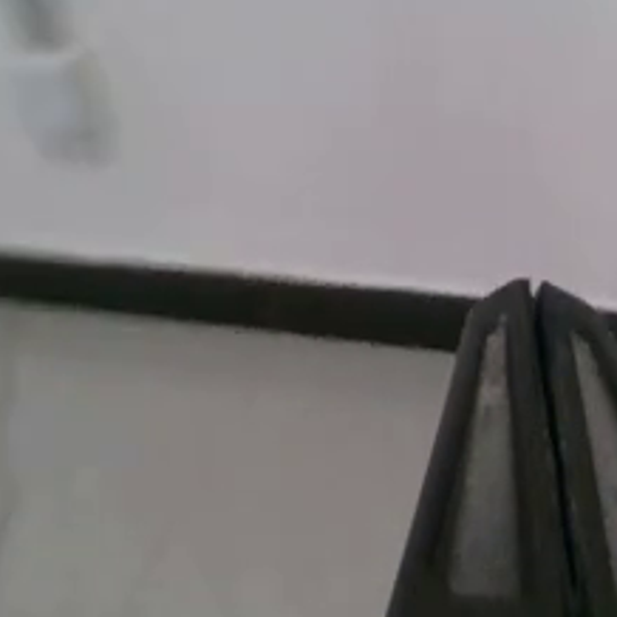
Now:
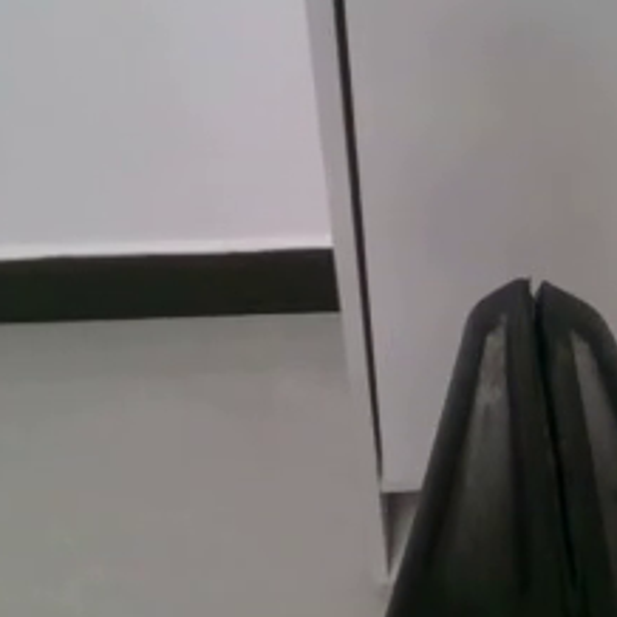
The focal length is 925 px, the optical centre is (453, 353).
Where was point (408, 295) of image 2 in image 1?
out of view
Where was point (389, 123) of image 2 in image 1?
out of view
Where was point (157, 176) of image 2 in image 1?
[499, 233]
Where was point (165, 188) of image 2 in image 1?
[502, 243]
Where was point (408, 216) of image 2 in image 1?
out of view
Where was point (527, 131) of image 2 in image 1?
out of view
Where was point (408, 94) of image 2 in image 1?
out of view
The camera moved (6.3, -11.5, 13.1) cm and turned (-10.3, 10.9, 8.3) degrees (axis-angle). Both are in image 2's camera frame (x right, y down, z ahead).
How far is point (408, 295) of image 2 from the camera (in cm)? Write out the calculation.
In image 1: out of view, so can't triangulate
Depth: about 36.3 cm
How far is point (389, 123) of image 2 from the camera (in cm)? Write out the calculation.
In image 1: out of view, so can't triangulate
Depth: about 30.0 cm
